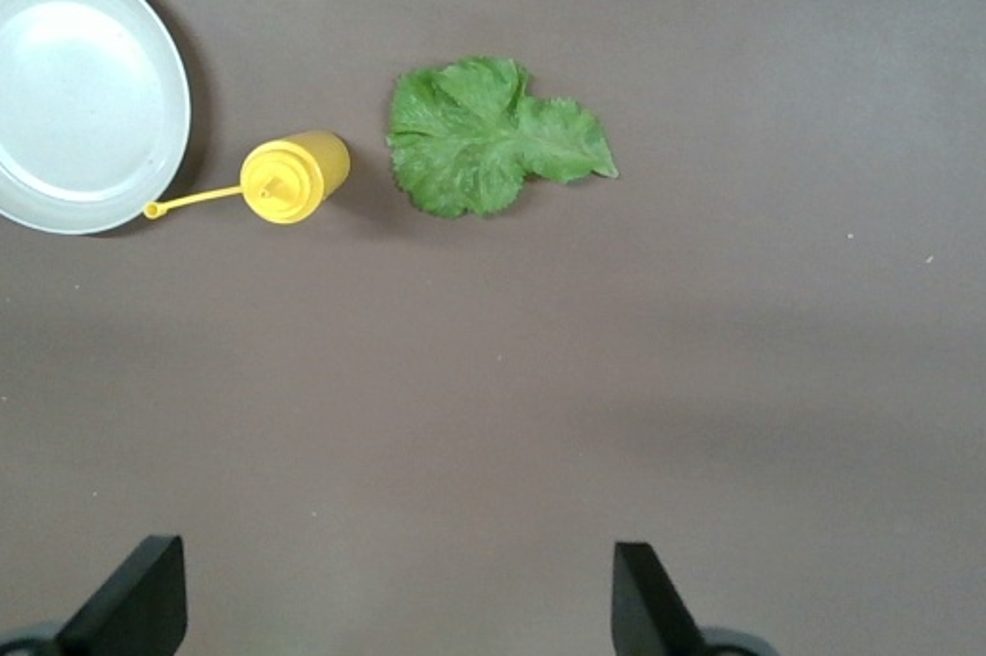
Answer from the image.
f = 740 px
Counting only the direction the gripper points, the leaf is ahead of the jaw tips by 38.9 cm.
For the tool tip to get to the yellow squeeze bottle, move it 7.7 cm left, 9.6 cm up and 25.8 cm forward.
Centering the claw on the leaf means moving it 2.8 cm right and 12.9 cm up.
